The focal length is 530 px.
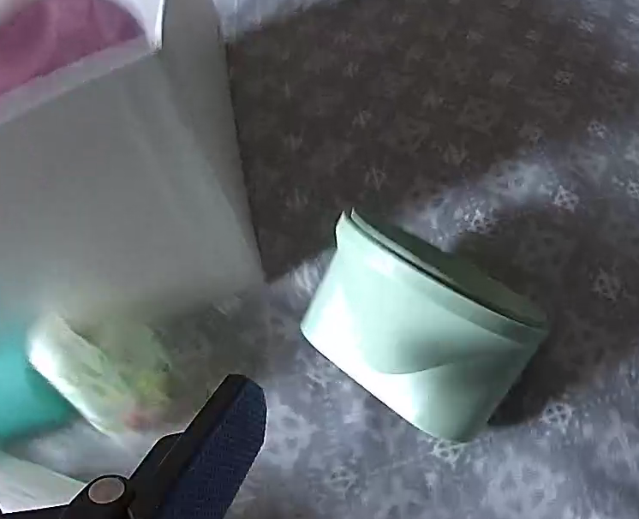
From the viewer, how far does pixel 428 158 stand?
0.232 metres

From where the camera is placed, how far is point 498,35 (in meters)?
0.270

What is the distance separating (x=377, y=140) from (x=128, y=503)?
0.202 meters

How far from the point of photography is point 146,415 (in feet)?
0.592

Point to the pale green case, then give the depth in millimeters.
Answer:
(424, 333), 125 millimeters

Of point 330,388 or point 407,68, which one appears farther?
point 407,68

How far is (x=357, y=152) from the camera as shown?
0.798 ft

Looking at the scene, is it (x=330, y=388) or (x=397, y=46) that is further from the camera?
(x=397, y=46)

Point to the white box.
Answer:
(26, 205)

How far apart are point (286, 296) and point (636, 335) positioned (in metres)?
0.133

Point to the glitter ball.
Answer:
[111, 367]

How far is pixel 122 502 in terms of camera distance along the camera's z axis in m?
0.076

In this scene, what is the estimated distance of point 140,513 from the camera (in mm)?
74

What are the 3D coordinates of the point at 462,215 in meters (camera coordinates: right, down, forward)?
(0.058, -0.018, 0.211)

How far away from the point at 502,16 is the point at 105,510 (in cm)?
30.9

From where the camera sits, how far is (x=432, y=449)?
16.4 cm

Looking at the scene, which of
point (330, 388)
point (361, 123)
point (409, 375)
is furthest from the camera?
point (361, 123)

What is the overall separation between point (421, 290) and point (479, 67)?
183mm

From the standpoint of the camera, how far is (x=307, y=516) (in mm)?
161

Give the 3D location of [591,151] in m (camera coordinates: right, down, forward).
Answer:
(0.122, -0.049, 0.214)
